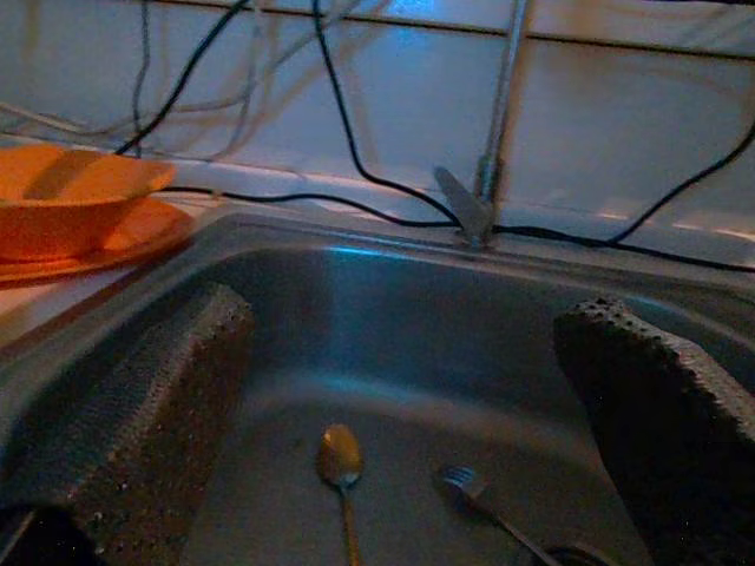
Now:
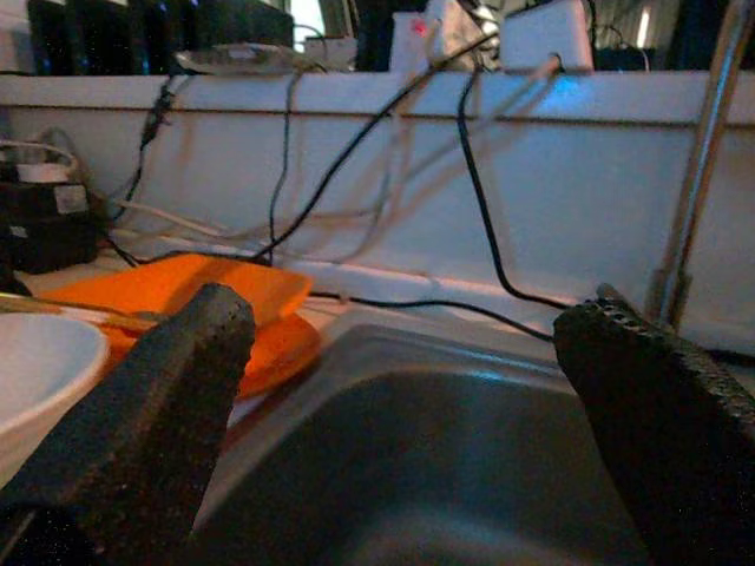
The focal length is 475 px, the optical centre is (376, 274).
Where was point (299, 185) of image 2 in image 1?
[163, 79]
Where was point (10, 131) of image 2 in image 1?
out of view
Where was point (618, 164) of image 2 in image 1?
[455, 66]
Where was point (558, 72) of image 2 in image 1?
out of view
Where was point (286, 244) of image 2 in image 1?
[153, 141]
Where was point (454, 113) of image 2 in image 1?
[310, 10]
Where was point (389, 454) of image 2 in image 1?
[264, 324]
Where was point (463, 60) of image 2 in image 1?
out of view
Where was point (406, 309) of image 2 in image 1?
[277, 203]
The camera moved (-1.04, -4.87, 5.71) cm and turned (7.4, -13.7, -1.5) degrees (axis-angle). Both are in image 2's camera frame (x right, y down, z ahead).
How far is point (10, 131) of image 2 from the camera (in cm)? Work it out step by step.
Same point in image 1: out of view, so can't triangulate
Estimated depth ~ 72.0 cm
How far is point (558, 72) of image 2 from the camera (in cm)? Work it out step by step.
Same point in image 1: out of view, so can't triangulate
Estimated depth ~ 37.8 cm
